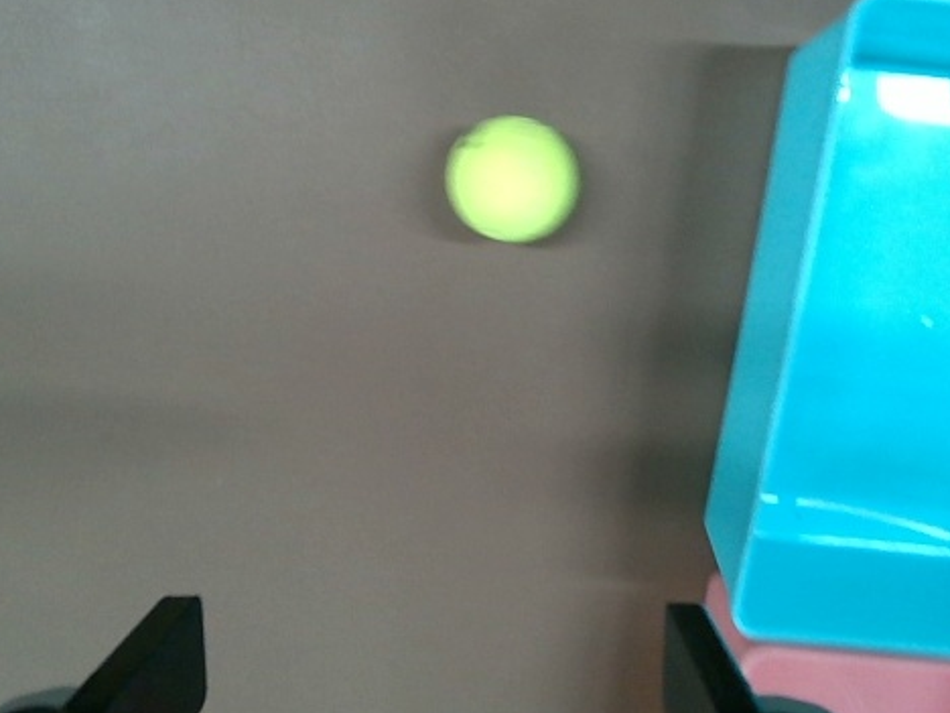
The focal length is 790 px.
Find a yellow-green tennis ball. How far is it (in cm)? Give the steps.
Position in the image: (512, 167)
Edge pixels: (447, 179), (579, 179)
Apparent size = 579 - 447 = 132 px
Actual size ≈ 7.2 cm
Distance from the camera = focal length * actual size / apparent size = 790 * 7.2 / 132 = 43.1 cm
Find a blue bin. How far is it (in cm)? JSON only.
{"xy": [922, 492], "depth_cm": 50.1}
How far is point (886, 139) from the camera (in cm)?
45.5
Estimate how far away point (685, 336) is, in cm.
47.8
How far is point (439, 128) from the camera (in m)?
0.453
